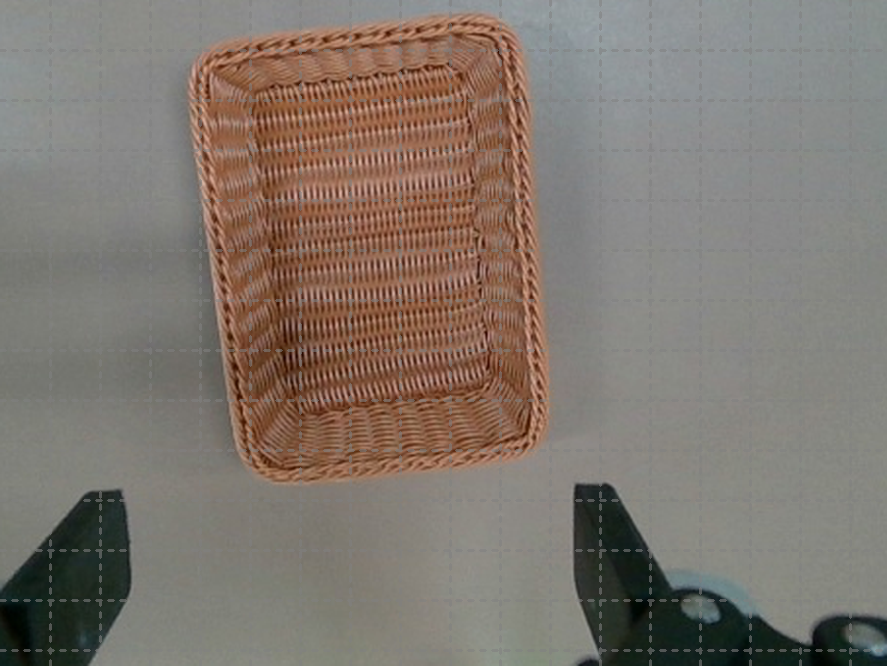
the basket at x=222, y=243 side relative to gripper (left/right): left
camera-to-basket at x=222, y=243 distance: 0.562 m
